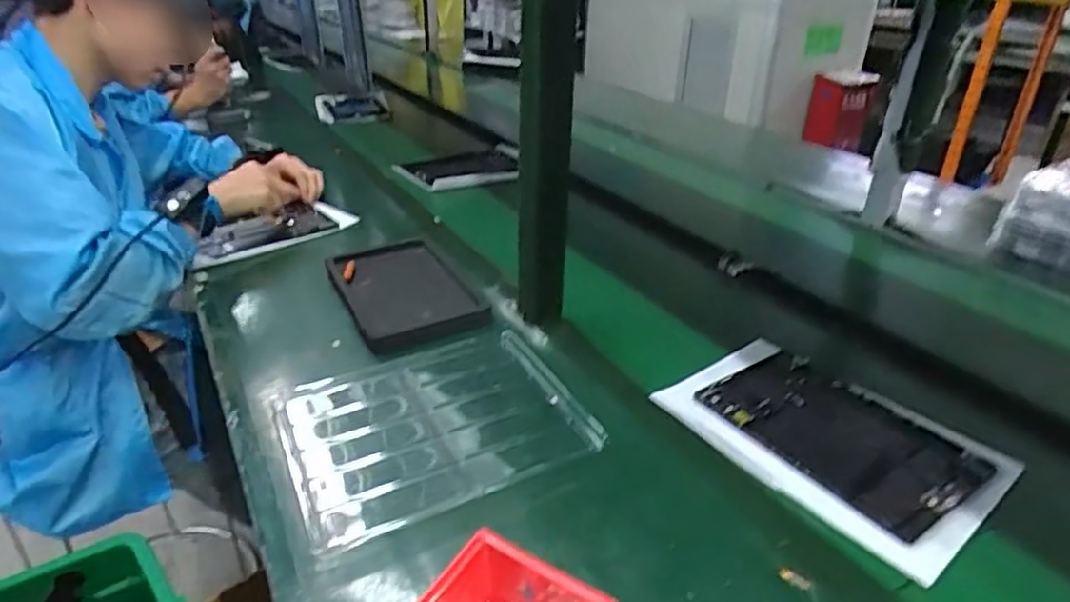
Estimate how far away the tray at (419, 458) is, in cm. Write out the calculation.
Edges: (299, 516), (582, 405)
Physical size: about 30.1 cm
Size in the image = sqrt((582 - 299)^2 + (516 - 405)^2) = 304 px
Focal length: about 650 px
Depth = focal length * physical size / size in the image = 650 * 30.1 / 304 = 64.4 cm
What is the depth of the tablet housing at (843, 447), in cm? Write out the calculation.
Edges: (743, 369), (953, 509)
Physical size: about 24.8 cm
Size in the image = sqrt((953 - 743)^2 + (509 - 369)^2) = 252 px
Depth = focal length * physical size / size in the image = 650 * 24.8 / 252 = 64.0 cm
